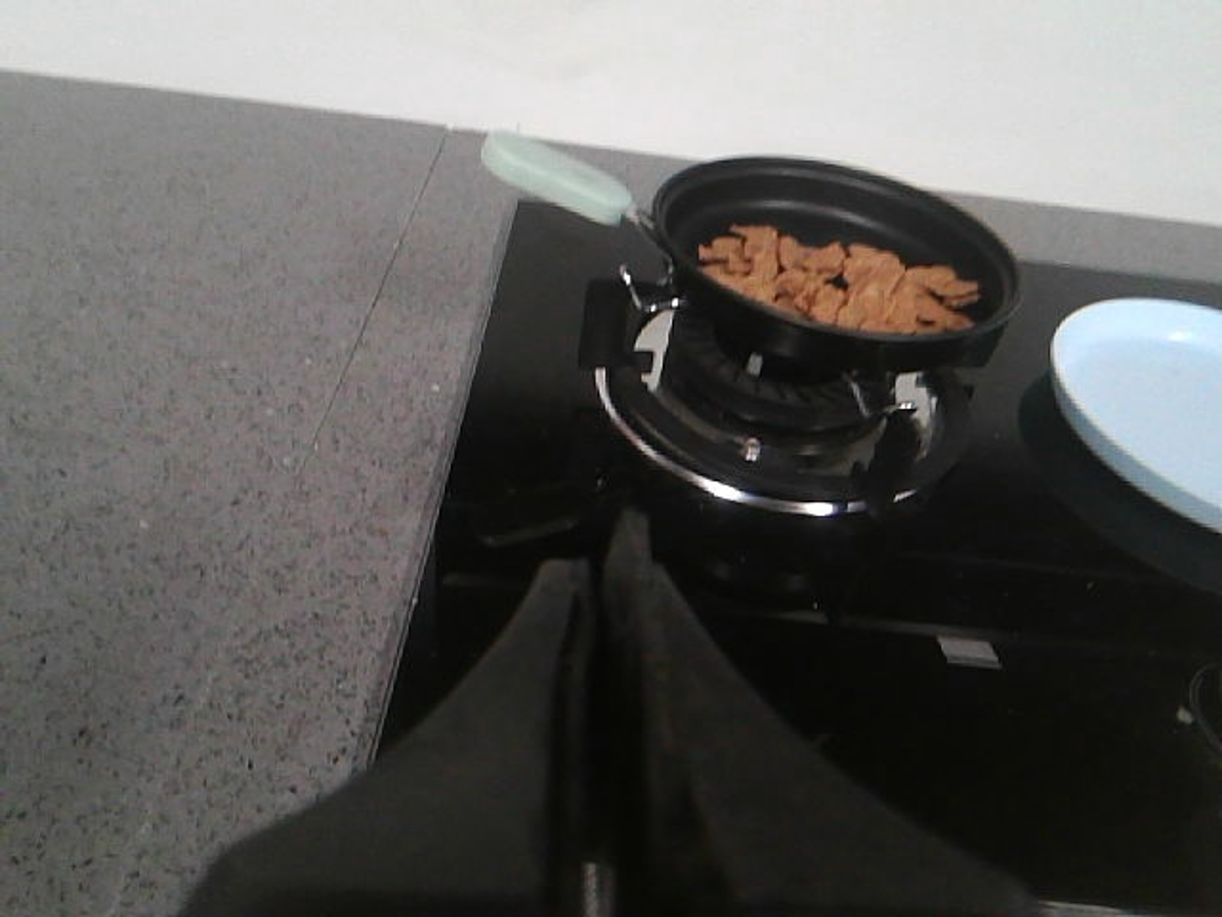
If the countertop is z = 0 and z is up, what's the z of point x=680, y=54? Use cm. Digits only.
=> 6.7
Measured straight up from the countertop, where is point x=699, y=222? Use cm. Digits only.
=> 7.2
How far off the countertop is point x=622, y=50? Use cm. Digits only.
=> 6.5
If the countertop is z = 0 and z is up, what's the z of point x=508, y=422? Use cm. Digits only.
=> 0.0
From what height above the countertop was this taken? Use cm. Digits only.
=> 28.6
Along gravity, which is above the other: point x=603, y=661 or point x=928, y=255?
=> point x=603, y=661
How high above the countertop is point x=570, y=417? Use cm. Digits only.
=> 0.0
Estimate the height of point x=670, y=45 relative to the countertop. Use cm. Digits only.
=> 7.2
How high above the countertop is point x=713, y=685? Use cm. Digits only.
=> 21.1
